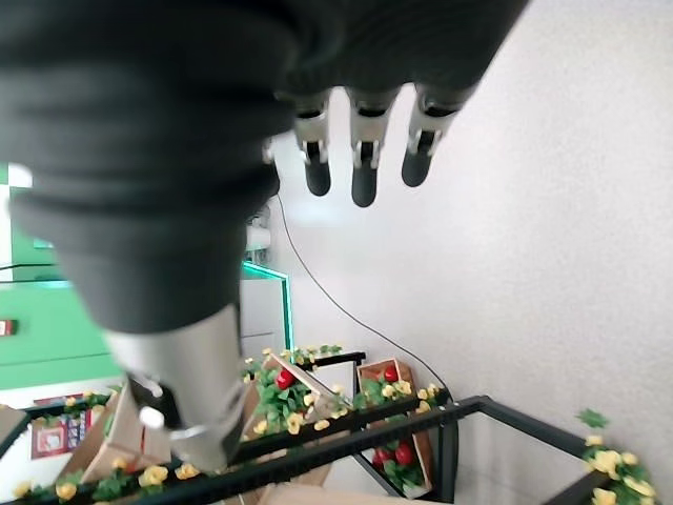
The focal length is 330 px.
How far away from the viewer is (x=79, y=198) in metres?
0.061

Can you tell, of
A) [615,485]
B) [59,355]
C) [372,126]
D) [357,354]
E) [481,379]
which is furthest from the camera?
[59,355]

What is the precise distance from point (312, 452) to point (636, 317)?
0.641 metres

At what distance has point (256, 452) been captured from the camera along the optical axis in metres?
0.711

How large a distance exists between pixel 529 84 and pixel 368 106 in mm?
860

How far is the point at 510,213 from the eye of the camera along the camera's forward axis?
80.6 centimetres

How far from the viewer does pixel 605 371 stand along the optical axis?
63.4 cm

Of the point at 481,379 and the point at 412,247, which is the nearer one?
the point at 481,379

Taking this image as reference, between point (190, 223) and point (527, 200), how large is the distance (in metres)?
0.877

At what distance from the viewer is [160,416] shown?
0.096 meters

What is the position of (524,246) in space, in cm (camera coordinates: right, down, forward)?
(47.3, -4.9, 77.8)

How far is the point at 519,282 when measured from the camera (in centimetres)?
78.5

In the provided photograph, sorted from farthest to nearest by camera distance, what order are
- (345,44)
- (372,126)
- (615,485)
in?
(615,485) → (372,126) → (345,44)

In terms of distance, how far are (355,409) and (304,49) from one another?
88.5cm

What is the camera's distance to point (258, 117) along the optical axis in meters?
0.065

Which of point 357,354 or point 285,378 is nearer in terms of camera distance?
point 285,378

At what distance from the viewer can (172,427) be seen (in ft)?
0.324

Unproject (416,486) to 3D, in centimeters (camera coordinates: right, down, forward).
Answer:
(28.8, 66.0, 100.5)

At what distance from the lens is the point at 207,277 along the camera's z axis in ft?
0.252

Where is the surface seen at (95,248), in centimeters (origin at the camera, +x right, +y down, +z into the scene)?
(-4.5, -0.4, 6.6)

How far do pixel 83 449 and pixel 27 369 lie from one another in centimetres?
100.1

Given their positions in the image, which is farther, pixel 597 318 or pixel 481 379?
pixel 481 379

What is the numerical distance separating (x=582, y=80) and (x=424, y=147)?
77.3 centimetres
